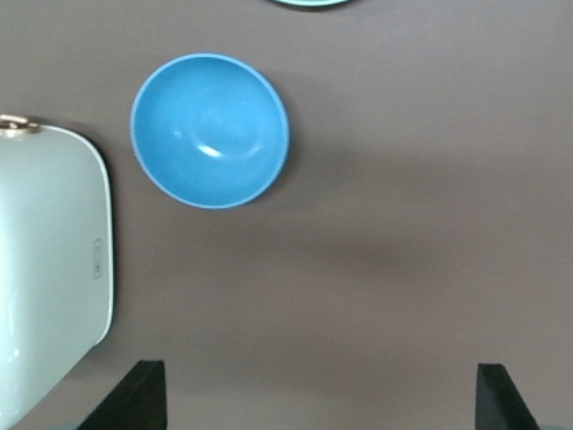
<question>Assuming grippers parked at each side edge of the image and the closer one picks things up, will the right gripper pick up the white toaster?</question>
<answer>No</answer>
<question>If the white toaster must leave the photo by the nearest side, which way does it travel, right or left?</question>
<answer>Left</answer>
